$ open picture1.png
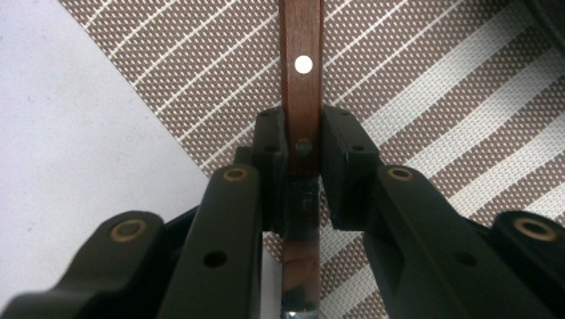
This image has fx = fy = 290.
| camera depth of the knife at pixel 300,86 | 3.6 inches |
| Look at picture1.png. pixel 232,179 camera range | 2.9 inches |
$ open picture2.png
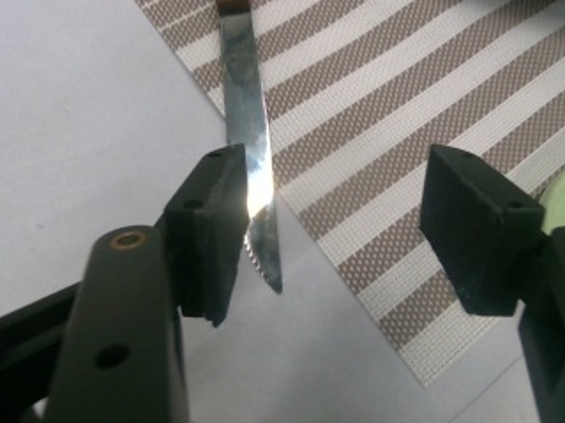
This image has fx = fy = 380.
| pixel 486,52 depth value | 6.0 inches |
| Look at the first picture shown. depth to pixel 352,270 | 4.4 inches |
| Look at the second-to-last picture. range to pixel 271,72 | 4.1 inches |
